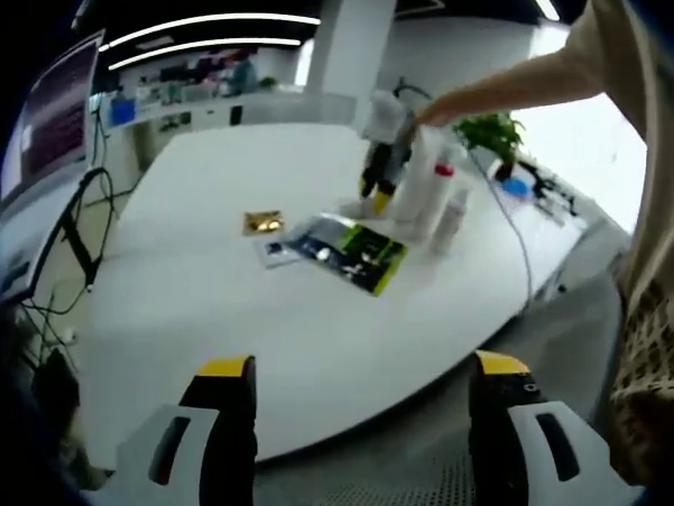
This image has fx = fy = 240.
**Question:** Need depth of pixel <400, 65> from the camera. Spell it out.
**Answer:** two hundred forty-four centimetres

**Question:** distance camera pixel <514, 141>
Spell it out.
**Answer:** seventy-eight centimetres

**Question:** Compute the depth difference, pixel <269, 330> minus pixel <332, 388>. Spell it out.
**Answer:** four centimetres

